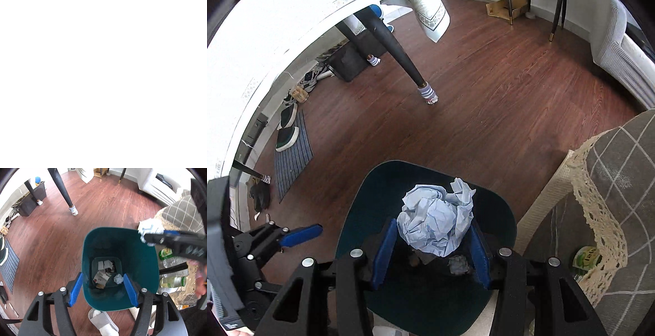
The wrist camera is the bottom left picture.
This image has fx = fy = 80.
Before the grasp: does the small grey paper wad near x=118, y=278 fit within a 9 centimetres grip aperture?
yep
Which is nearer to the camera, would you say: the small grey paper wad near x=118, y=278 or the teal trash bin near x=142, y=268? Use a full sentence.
Comparing the small grey paper wad near x=118, y=278 with the teal trash bin near x=142, y=268, the nearer to the camera is the teal trash bin.
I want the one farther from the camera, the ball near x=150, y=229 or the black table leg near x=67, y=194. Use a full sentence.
Ranking the ball near x=150, y=229 and the black table leg near x=67, y=194 by depth, the farther comes out as the black table leg.
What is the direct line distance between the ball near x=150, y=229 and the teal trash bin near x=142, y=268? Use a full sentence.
The teal trash bin near x=142, y=268 lies at a distance from the ball near x=150, y=229 of about 8.2 inches.
